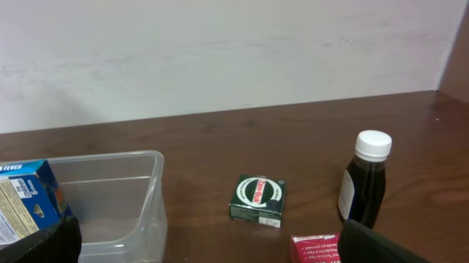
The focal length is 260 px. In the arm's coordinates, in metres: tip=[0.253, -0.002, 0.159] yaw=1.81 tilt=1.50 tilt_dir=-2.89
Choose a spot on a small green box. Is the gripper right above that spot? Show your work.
Small green box: pixel (258, 196)
Where the gripper would land: below the picture
Error right in the picture ~ 0.040 m
Error up in the picture ~ 0.185 m
Picture right, in the arm's axes = (cos(yaw), sin(yaw)) = (cos(1.81), sin(1.81)) = (-0.237, 0.972)
Picture up, in the arm's axes = (-sin(yaw), cos(yaw)) = (-0.972, -0.237)
Move = error right * picture right + error up * picture up = 0.040 * (-0.237, 0.972) + 0.185 * (-0.972, -0.237) = (-0.189, -0.005) m
Target = tip + move = (0.253, -0.002) + (-0.189, -0.005) = (0.064, -0.007) m
Distance to move = sqrt((-0.189)**2 + (-0.005)**2) = 0.189 m
Lined up (within 0.02 m)? 0.189 >= 0.02, so no
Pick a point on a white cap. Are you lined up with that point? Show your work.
White cap: pixel (373, 145)
Where the gripper would land: below the picture
Error right in the picture ~ 0.148 m
Error up in the picture ~ 0.151 m
Picture right, in the arm's axes = (cos(yaw), sin(yaw)) = (cos(1.81), sin(1.81)) = (-0.237, 0.972)
Picture up, in the arm's axes = (-sin(yaw), cos(yaw)) = (-0.972, -0.237)
Move = error right * picture right + error up * picture up = 0.148 * (-0.237, 0.972) + 0.151 * (-0.972, -0.237) = (-0.182, 0.108) m
Target = tip + move = (0.253, -0.002) + (-0.182, 0.108) = (0.071, 0.106) m
Distance to move = sqrt((-0.182)**2 + 0.108**2) = 0.212 m
Lined up (within 0.02 m)? 0.212 >= 0.02, so no
